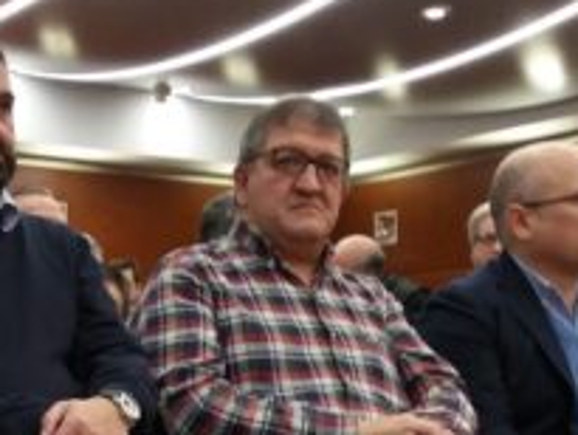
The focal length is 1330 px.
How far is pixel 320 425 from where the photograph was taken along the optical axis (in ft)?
7.26

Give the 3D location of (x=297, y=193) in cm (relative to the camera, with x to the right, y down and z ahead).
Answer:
(1, -4, 246)

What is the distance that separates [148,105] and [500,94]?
2.52 meters

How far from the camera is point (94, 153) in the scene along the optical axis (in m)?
9.73

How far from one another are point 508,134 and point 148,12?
10.1 feet

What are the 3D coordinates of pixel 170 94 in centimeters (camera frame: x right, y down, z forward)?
(-88, -92, 999)

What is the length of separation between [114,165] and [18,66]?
53.8 inches

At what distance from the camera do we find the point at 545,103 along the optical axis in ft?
33.1

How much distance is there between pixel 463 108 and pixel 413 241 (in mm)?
1068

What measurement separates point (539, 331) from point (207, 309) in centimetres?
71

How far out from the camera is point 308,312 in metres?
2.45

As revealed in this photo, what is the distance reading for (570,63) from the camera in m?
8.99

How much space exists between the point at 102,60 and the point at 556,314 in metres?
6.40

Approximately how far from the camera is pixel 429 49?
869cm

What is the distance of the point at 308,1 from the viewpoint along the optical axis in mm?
7634

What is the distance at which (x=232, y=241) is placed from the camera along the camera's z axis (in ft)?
8.23

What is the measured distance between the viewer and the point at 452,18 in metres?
8.01

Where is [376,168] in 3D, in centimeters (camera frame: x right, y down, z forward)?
(66, -39, 1073)
